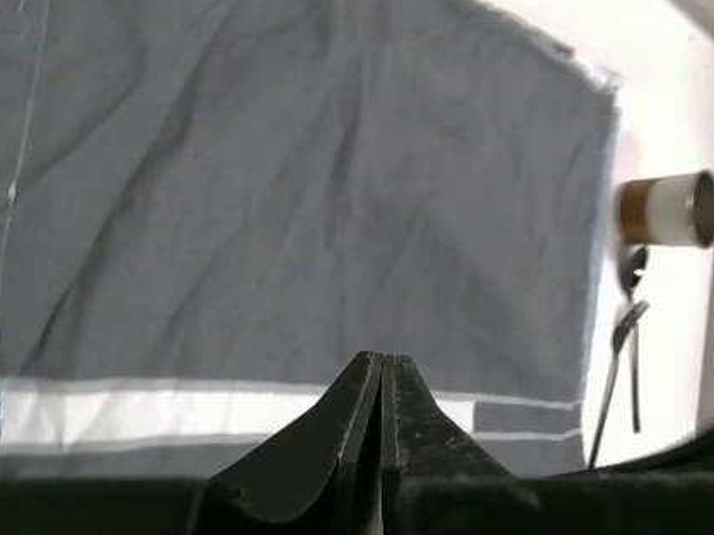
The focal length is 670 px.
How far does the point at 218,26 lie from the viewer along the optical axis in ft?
1.283

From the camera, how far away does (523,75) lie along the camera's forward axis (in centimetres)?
56.5

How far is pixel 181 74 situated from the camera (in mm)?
378

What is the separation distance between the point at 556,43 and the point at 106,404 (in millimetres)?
478

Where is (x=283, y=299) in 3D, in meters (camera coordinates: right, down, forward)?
(-0.045, 0.020, 0.424)

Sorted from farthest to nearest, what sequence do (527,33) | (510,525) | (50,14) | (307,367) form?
(527,33) → (307,367) → (50,14) → (510,525)

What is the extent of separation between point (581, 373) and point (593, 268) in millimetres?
105

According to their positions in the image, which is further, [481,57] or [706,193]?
[706,193]

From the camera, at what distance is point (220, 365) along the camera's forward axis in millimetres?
399

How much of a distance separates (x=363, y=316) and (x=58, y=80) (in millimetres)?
232

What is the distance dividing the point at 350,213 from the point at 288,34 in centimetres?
11.8

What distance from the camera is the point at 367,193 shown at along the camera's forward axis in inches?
18.16

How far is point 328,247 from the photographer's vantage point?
0.444 m

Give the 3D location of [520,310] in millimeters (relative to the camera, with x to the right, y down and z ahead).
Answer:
(142, 38, 568)

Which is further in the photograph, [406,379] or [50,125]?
[50,125]

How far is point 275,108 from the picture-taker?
1.361 feet

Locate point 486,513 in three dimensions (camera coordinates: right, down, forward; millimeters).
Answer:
(6, 12, 32)

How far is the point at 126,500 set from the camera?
0.034 m

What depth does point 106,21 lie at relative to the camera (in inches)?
13.95

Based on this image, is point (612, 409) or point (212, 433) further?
point (612, 409)

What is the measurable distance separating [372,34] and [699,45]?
21.20 inches

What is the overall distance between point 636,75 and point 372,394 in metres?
0.690

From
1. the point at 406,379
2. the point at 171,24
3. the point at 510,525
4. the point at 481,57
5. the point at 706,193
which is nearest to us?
the point at 510,525
